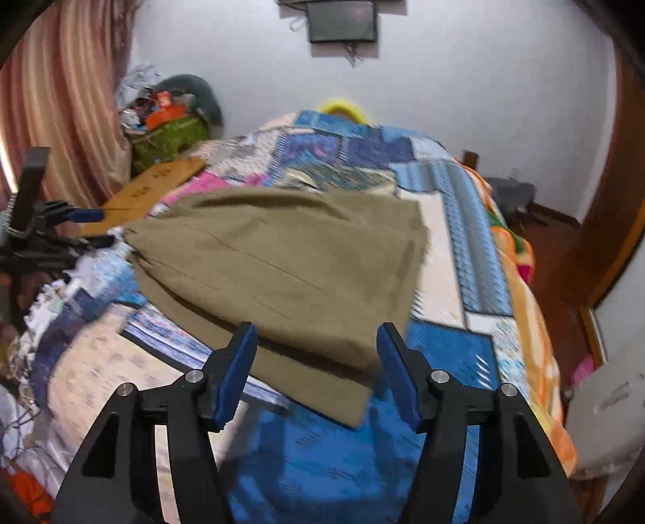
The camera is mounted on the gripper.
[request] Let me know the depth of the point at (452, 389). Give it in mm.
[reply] It's roughly 64mm from the lens.
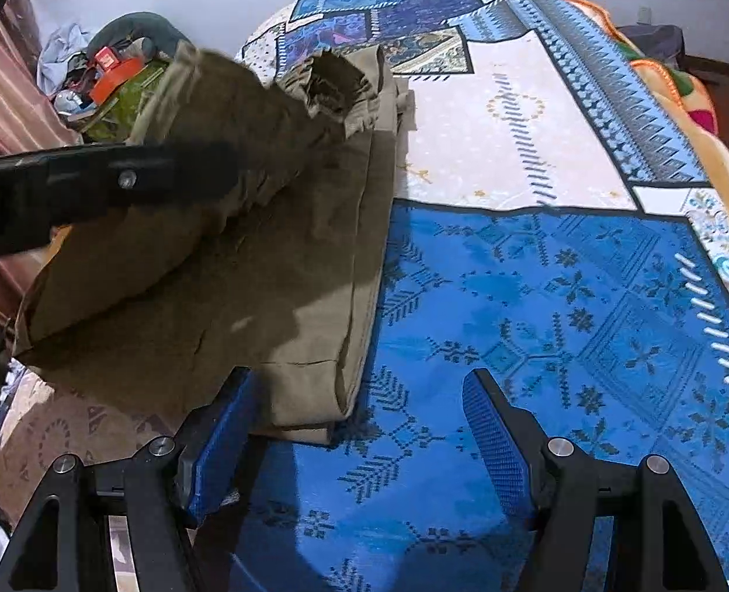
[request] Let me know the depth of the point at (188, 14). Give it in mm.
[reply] It's roughly 1157mm from the lens.
